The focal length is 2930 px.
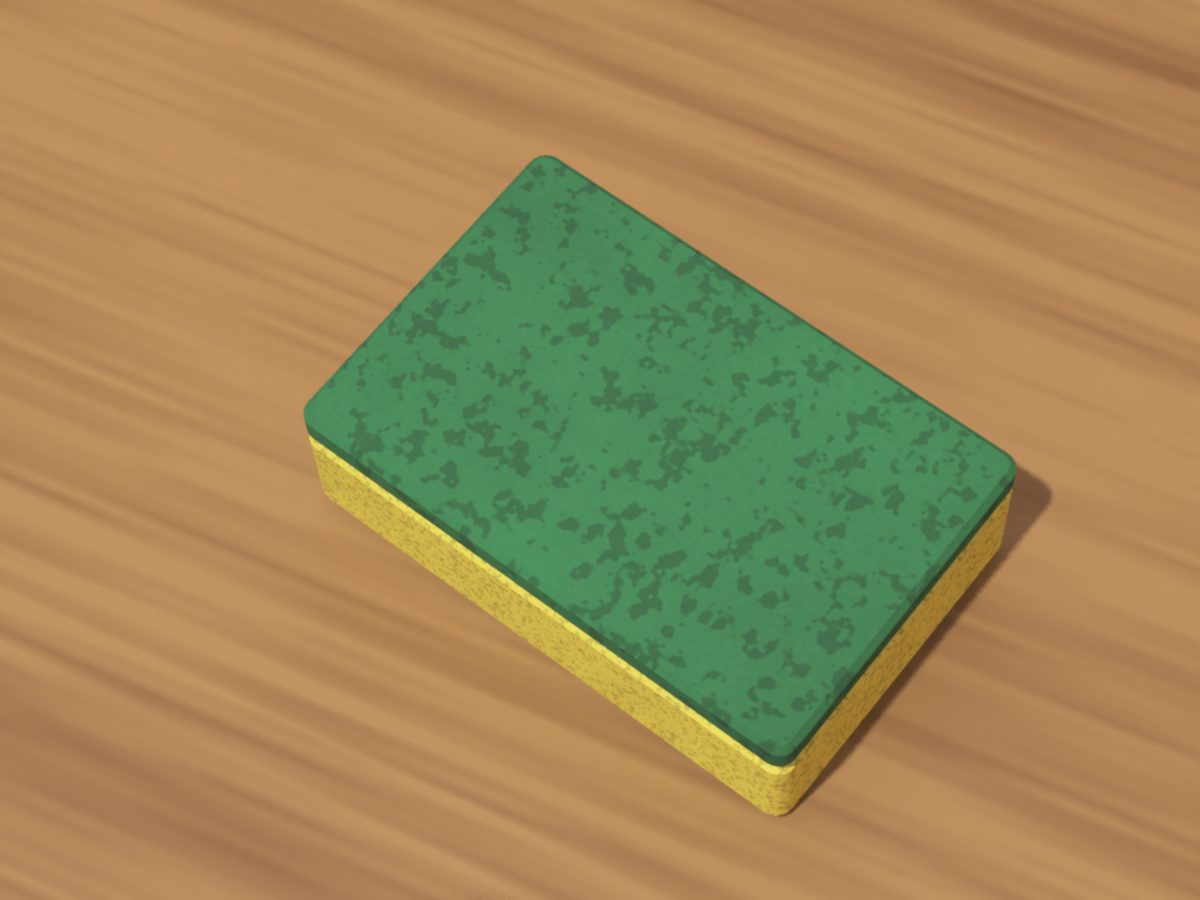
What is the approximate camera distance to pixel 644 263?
1.380 feet

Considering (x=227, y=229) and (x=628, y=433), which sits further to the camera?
(x=227, y=229)

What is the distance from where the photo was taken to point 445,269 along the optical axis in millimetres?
421

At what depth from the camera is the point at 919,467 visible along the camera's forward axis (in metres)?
0.404

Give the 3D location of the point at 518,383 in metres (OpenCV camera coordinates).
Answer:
(-0.011, -0.009, 0.412)

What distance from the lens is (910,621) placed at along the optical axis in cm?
40.3

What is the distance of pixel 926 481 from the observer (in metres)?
0.403

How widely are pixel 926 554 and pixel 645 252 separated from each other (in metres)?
0.062

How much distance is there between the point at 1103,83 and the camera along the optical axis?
463 millimetres

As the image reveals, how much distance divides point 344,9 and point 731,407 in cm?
11.0

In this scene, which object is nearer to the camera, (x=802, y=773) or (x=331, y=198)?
(x=802, y=773)

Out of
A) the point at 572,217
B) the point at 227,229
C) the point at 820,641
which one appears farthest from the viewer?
the point at 227,229

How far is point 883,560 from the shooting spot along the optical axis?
0.398 m

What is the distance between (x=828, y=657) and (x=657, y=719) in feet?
0.097

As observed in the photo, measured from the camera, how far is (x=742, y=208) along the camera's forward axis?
0.455m

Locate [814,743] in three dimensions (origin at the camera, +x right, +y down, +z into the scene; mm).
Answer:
(29, 40, 395)

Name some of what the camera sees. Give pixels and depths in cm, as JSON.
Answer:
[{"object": "sponge", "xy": [661, 479], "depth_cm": 40.5}]

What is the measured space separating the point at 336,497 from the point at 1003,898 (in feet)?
0.368
